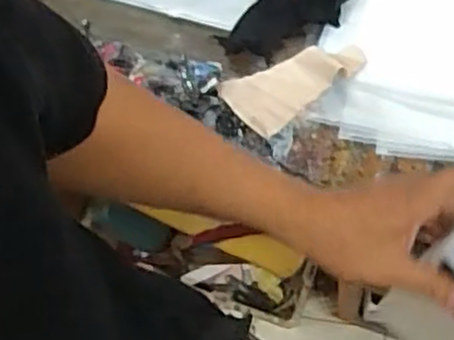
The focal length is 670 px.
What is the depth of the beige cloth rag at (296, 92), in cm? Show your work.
Edges: (247, 126), (353, 45)
True span ~ 15.2 cm
Span in pixels = sqrt((353 - 247)**2 + (126 - 45)**2) = 133 px
Distance from the camera = focal length * true span / span in pixels = 670 * 15.2 / 133 = 76.6 cm
